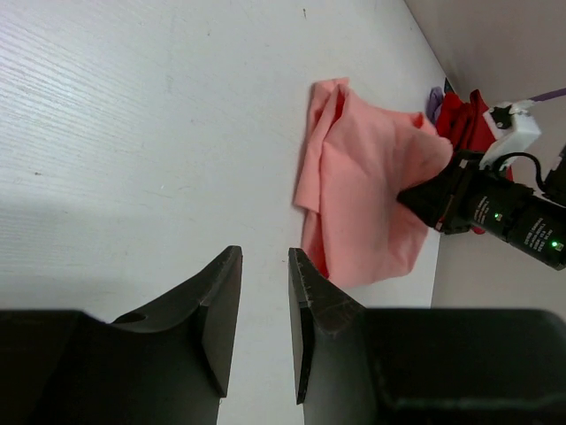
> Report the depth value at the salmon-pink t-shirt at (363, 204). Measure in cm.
Maybe 45.8 centimetres.
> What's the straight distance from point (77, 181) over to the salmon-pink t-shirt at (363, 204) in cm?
Approximately 34.0 centimetres.
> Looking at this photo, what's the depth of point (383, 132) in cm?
Estimated at 45.9 centimetres.
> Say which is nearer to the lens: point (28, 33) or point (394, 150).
Point (28, 33), I think.
